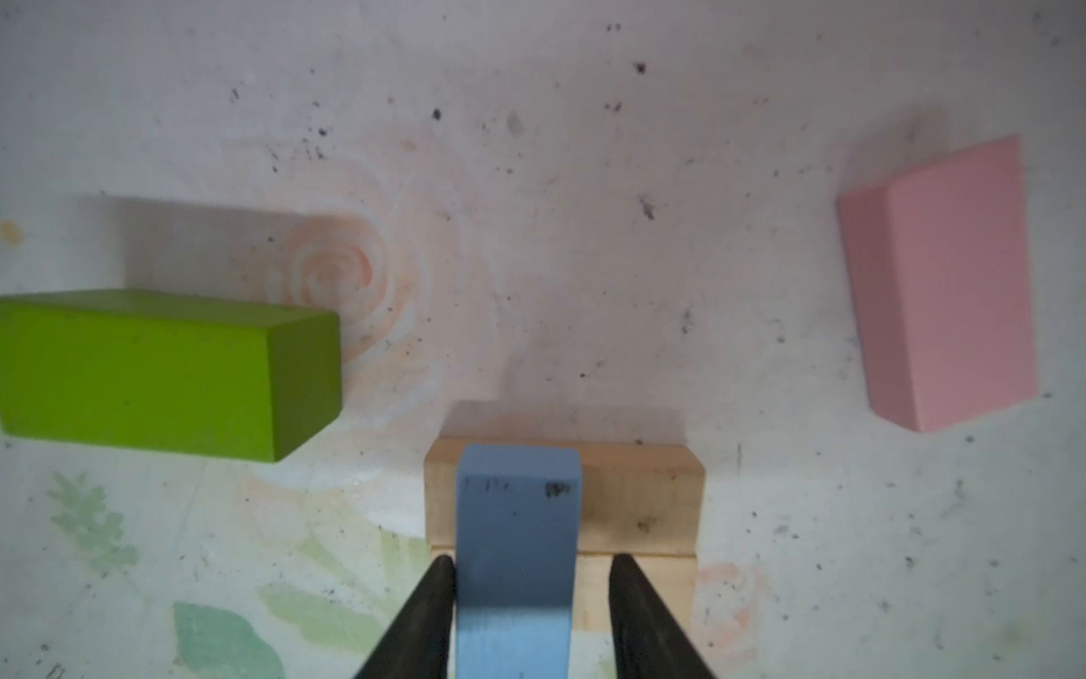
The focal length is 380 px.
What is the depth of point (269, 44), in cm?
9.3
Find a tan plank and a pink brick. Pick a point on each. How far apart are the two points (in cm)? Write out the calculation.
Tan plank: at (642, 491), depth ≈ 10.1 cm
Pink brick: at (933, 227), depth ≈ 8.7 cm
Gap across the image ≈ 8.8 cm
Depth gap = 10.1 - 8.7 = 1.4 cm
Distance = √(gap across the image² + depth gap²) = √(8.8² + 1.4²) = 8.9 cm
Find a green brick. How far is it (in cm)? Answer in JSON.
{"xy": [133, 369], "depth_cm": 8.0}
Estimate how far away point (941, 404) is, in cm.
9.6
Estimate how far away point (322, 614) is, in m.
0.128
